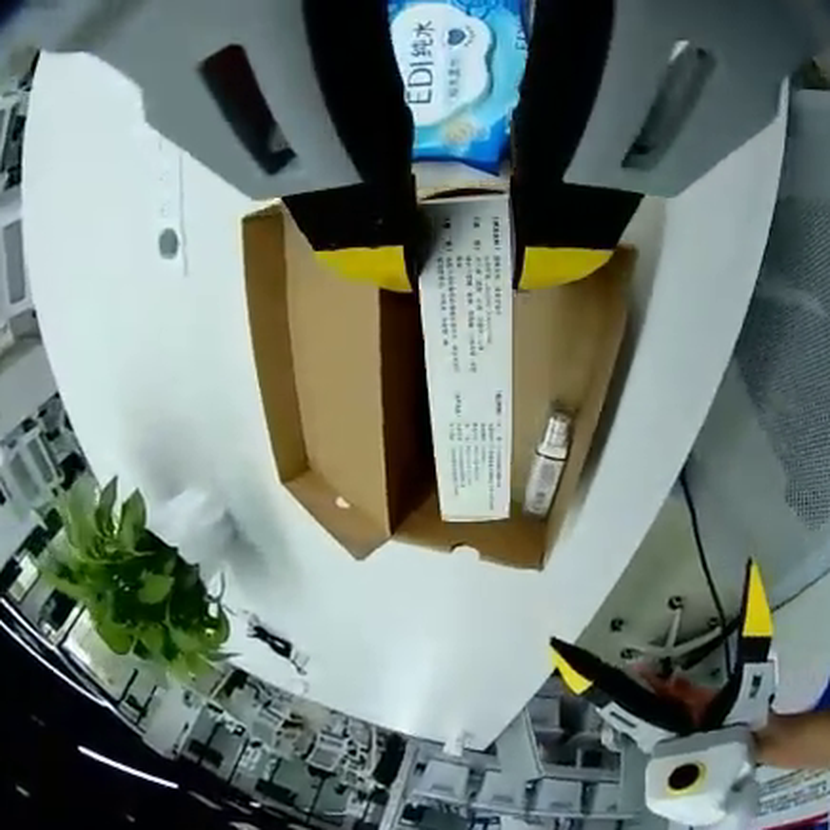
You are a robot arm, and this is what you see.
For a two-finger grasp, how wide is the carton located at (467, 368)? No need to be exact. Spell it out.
Three centimetres.
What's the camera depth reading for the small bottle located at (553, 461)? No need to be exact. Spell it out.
Thirty-six centimetres.
